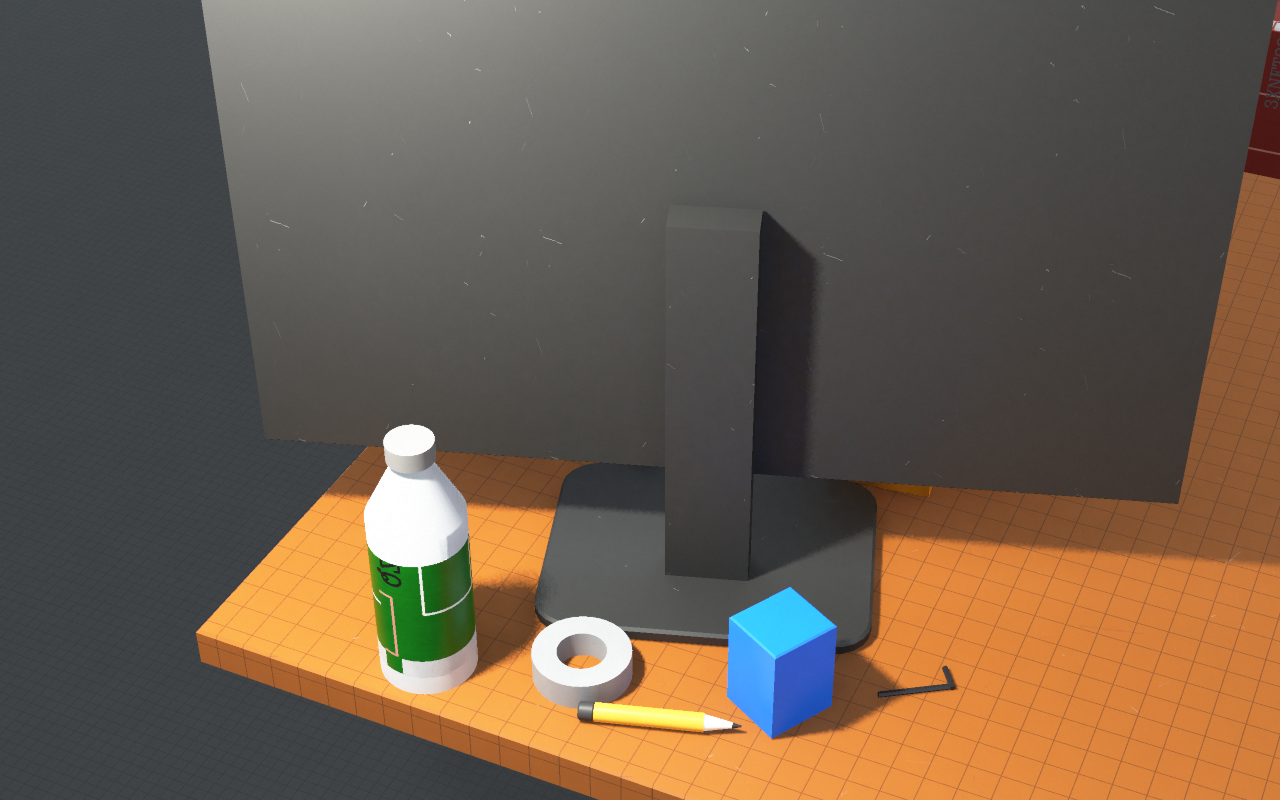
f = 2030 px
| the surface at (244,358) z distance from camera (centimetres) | 278 |
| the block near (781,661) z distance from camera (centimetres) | 120 |
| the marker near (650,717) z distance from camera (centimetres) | 124 |
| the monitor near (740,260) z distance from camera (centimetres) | 119 |
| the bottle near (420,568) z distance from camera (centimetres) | 121 |
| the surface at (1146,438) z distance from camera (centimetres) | 126 |
